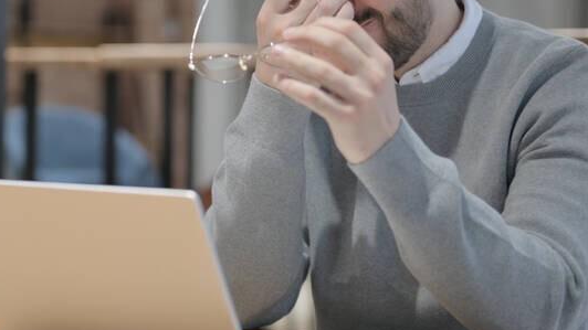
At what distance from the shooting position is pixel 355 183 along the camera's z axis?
5.20 feet

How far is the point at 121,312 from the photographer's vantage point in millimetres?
1108

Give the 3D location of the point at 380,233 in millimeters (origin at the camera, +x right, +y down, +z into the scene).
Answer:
(96, 76, 1536)

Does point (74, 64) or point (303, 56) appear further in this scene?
point (74, 64)

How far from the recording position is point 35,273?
3.73 ft

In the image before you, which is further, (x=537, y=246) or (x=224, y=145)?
(x=224, y=145)

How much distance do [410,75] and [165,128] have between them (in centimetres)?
306

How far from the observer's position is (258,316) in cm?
157

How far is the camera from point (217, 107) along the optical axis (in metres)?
10.2

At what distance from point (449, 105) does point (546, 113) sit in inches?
6.3

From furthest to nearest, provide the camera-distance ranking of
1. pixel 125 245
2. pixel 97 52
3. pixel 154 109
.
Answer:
pixel 154 109
pixel 97 52
pixel 125 245

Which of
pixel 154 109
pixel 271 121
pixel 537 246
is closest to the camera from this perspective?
pixel 537 246

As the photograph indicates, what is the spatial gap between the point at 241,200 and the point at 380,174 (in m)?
0.37

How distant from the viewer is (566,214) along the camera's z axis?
134 centimetres

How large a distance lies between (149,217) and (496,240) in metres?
0.38

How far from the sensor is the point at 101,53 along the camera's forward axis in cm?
352

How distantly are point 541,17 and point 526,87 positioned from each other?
39.7 feet

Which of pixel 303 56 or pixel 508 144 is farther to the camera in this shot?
pixel 508 144

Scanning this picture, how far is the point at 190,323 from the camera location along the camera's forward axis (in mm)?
1058

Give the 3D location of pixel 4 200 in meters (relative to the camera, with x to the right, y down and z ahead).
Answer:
(-0.23, 0.03, 1.11)

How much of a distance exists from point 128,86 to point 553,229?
861 cm

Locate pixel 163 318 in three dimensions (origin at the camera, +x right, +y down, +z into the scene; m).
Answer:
(-0.10, 0.12, 1.08)

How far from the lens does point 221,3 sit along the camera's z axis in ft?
33.1
